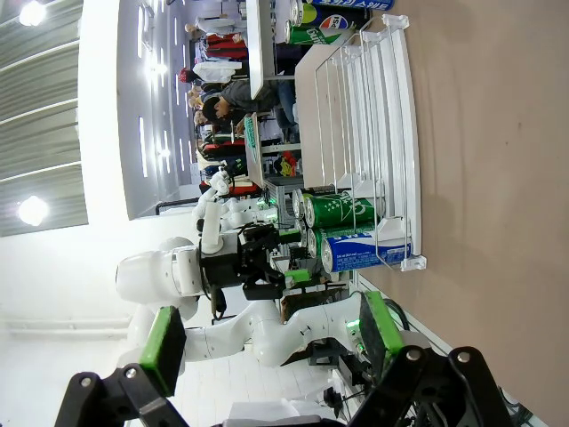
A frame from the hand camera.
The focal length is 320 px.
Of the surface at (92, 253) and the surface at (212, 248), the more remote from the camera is the surface at (92, 253).
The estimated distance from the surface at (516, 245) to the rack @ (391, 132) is 0.28 metres.
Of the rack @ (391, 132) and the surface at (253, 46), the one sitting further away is the surface at (253, 46).
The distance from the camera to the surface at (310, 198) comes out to 0.53 metres.
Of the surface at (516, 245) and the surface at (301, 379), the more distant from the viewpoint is the surface at (301, 379).
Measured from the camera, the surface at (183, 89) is 6.95 metres away.
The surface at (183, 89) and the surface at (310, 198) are 7.57 metres apart.
